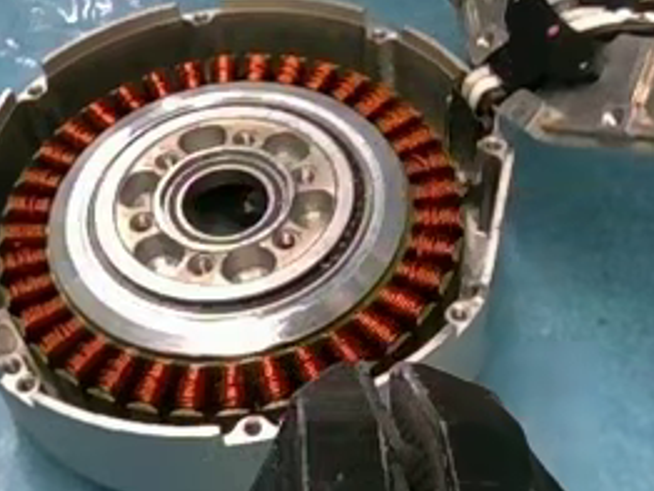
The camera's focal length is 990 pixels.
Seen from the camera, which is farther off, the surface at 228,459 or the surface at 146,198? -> The surface at 146,198.
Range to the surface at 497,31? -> Around 0.17 metres.
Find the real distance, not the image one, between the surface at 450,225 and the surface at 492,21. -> Around 0.04 metres.
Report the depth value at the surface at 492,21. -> Around 0.17 metres.
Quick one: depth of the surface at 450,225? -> Around 0.16 metres.
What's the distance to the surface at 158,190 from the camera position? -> Around 0.17 metres.
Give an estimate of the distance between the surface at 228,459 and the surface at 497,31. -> Around 0.08 metres.
